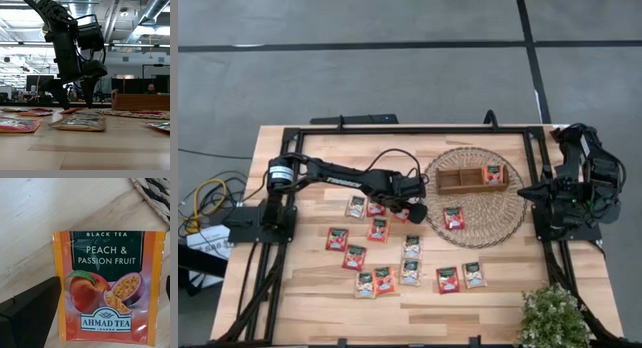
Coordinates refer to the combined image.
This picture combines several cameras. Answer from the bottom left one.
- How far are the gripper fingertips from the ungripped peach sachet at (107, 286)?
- 1.0 cm
